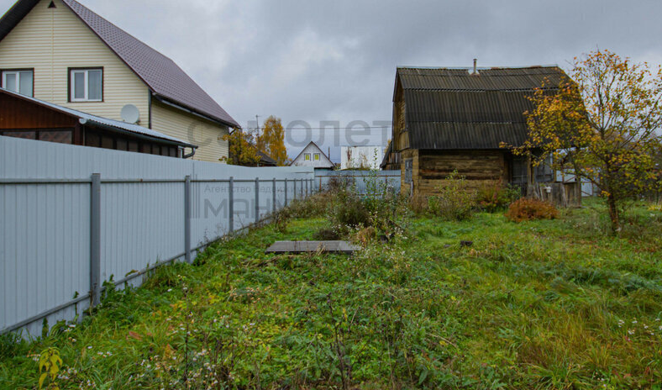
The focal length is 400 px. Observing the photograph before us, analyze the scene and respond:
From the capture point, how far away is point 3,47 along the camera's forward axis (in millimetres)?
16339

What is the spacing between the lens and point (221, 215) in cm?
816

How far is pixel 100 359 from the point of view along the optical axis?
10.3 ft

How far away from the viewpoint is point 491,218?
11.8 metres

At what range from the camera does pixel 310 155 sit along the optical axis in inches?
2484

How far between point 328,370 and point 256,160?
105 feet

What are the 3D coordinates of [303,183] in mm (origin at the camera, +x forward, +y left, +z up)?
(18685, 1220, 519)

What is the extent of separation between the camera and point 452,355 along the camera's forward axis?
121 inches

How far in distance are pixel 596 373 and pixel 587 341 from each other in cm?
50

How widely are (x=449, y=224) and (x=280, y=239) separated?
4777mm

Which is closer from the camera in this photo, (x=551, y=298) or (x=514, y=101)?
(x=551, y=298)

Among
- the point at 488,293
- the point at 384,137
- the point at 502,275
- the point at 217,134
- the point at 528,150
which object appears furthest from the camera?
the point at 384,137

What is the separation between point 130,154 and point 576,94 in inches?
360

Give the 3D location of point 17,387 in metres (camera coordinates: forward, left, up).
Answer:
(2.70, 2.01, -1.24)

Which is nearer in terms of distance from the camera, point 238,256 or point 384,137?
point 238,256

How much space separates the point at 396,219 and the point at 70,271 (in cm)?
627

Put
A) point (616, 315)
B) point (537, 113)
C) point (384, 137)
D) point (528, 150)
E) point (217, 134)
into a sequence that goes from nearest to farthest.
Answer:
point (616, 315) < point (537, 113) < point (528, 150) < point (217, 134) < point (384, 137)

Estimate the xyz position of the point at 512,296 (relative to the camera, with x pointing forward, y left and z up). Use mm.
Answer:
(4446, -2089, -1165)

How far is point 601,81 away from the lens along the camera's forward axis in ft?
27.7

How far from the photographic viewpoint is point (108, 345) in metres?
3.44

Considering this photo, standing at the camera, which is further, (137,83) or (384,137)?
(384,137)

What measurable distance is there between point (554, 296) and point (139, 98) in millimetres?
15795

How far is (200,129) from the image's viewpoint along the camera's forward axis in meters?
20.3
